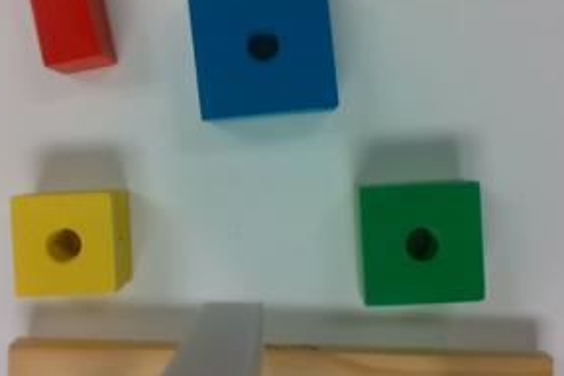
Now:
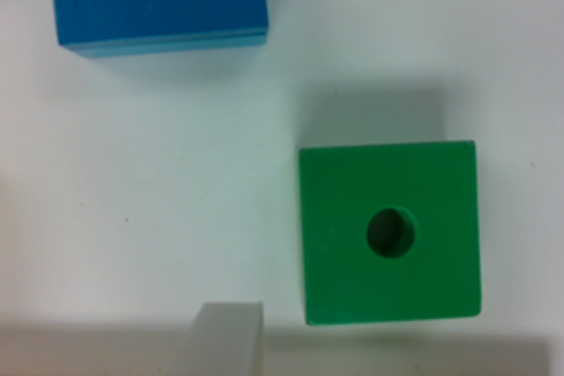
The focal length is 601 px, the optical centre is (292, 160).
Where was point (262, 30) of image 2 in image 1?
[334, 107]
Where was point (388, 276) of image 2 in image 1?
[420, 273]
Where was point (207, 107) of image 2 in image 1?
[292, 155]
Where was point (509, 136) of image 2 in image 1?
[506, 174]
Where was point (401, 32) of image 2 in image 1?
[428, 102]
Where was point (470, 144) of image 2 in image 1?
[476, 184]
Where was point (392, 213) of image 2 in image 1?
[423, 230]
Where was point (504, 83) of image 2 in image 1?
[501, 137]
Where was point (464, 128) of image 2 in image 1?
[472, 169]
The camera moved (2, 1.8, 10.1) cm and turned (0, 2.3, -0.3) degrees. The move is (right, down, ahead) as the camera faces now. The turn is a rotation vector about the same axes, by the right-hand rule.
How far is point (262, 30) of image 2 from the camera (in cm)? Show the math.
Same point in image 1: (334, 107)
Lens distortion: small
With the camera's turn undone = (334, 107) rotated by (0, -2.3, 0.3) degrees = (310, 107)
Shift in y = 107 - 30 = 77 px
Pixels from centre = 107 - 160 = -53 px
Depth = (focal length × move down - pixels from centre × move ahead) / shift = (601 × 1.8 - (-53) × 10.1) / 77 = (1081.8 - (-535.3)) / 77 = 1617.1 / 77 = 21.0 cm
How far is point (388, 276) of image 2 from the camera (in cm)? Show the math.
Same point in image 1: (420, 273)
Lens distortion: small
With the camera's turn undone = (420, 273) rotated by (0, -2.3, 0.3) degrees = (394, 273)
Shift in x = 394 - 388 = 6 px, too small to triangulate
Depth by eye ≈ 20.3 cm
